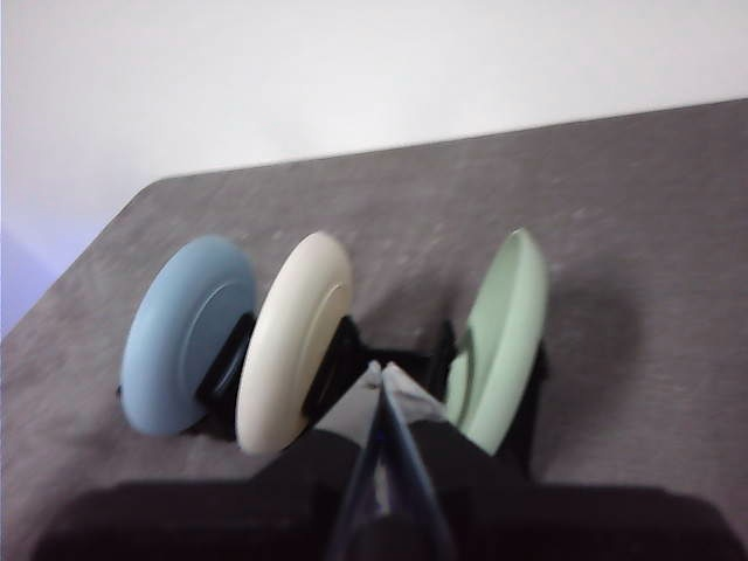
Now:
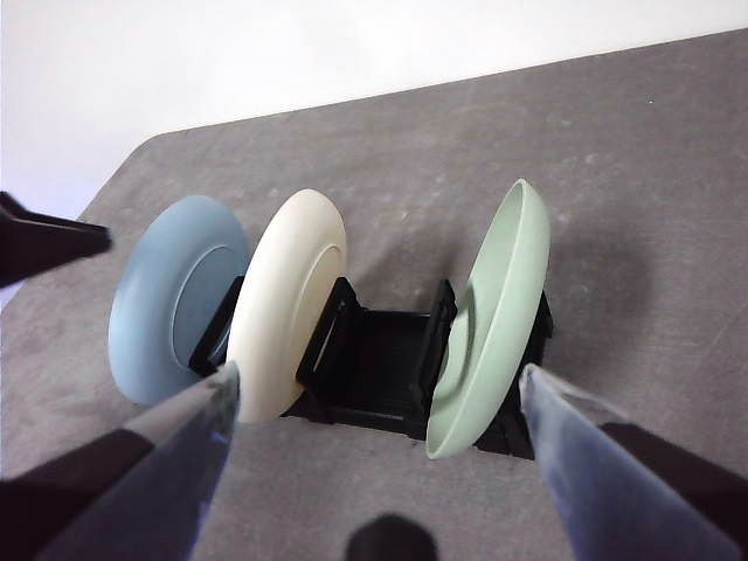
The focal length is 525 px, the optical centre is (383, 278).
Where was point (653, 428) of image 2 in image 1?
[644, 467]
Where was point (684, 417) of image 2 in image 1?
[673, 457]
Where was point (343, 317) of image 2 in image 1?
[346, 354]
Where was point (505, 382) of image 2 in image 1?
[506, 419]
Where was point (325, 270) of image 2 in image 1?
[333, 308]
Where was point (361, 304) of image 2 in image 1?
[364, 343]
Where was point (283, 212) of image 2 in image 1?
[297, 251]
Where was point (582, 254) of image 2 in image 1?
[574, 301]
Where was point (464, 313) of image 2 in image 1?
[463, 353]
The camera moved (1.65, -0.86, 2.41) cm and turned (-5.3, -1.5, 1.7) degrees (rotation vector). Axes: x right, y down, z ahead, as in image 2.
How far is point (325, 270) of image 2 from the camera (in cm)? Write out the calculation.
Match in image 1: (333, 308)
Lens distortion: small
Without the rotation = (333, 308) rotated by (5.3, 1.5, -1.7) degrees = (347, 261)
Disparity in x = 347 − 325 = 22 px
Pixels from centre = 347 − 383 = -36 px
Depth = (focal length × move right − pixels from centre × move ahead) / disparity = (525 × 1.65 − (-36) × 2.41) / 22 = (866.25 − (-86.76)) / 22 = 953.01 / 22 = 43.3 cm
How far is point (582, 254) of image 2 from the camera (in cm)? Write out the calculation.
Match in image 1: (574, 301)
Lens distortion: small
Without the rotation = (574, 301) rotated by (5.3, 1.5, -1.7) degrees = (590, 246)
Disparity in x = 590 − 582 = 8 px, too small to triangulate
Depth ≈ 48.7 cm
